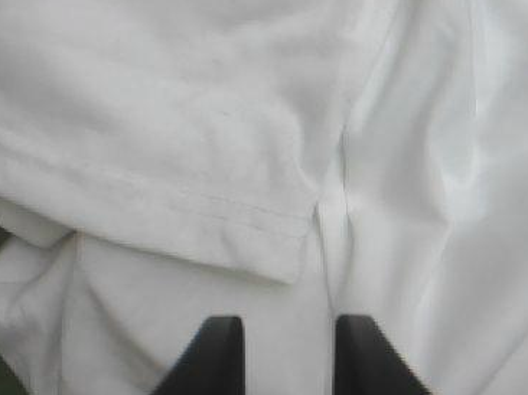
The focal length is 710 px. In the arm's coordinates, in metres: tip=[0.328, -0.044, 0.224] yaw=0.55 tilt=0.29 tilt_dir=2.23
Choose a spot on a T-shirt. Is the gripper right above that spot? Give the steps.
T-shirt: at (524, 157)
Spot straight below the gripper: (303, 256)
Offset right in the picture: about 0.075 m
Offset up in the picture: about 0.028 m
Picture right, in the arm's axes = (cos(yaw), sin(yaw)) = (cos(0.55), sin(0.55)) = (0.853, 0.523)
Picture up, in the arm's axes = (-sin(yaw), cos(yaw)) = (-0.523, 0.853)
Move = offset right * picture right + offset up * picture up = 0.075 * (0.853, 0.523) + 0.028 * (-0.523, 0.853) = (0.049, 0.063) m
New position = tip + move = (0.328, -0.044) + (0.049, 0.063) = (0.377, 0.019) m
Distance to move = sqrt(0.049^2 + 0.063^2) = 0.080 m
Lined up (within 0.02 m)? 0.080 >= 0.02, so no
